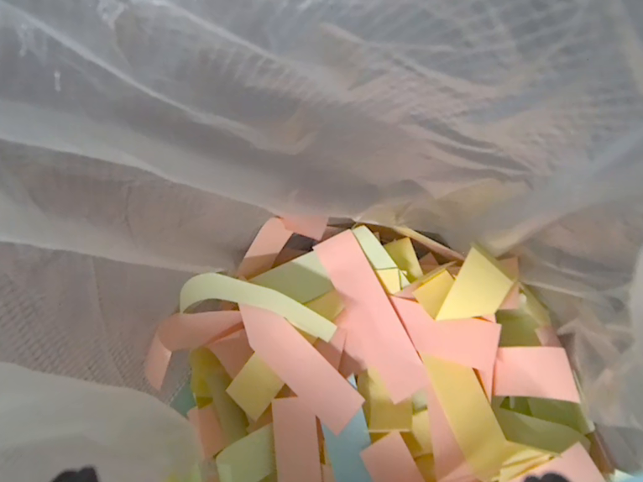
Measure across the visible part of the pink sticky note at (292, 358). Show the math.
Real span ≈ 6.6 cm
Opposite edges: (242, 306), (351, 419)
Span in pixels = √((351 − 242)² + (419 − 306)²) = 157 px
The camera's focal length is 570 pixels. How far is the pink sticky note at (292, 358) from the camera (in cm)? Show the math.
Depth = focal length × real span / span in pixels = 570 × 6.6 / 157 = 24.0 cm
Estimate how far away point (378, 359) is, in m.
0.253
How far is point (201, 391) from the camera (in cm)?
25.7
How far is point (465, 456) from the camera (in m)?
0.229
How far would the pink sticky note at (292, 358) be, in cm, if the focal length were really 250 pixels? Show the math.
Depth = focal length × real span / span in pixels = 250 × 6.6 / 157 = 10.5 cm
